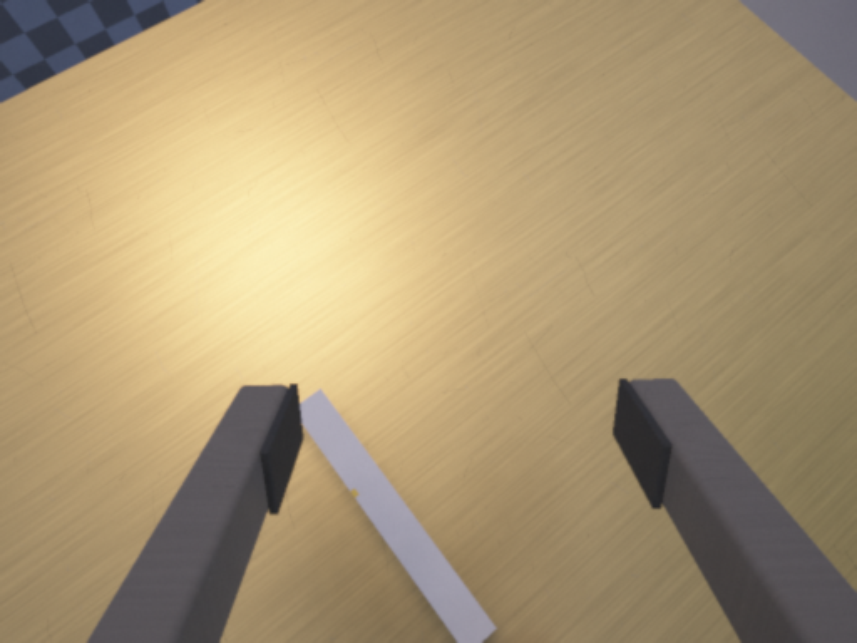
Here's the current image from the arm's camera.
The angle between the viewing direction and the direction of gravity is 19 deg.
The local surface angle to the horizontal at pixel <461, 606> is 0 deg.
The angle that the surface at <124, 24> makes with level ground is 90 deg.
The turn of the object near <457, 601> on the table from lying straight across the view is 52 deg.
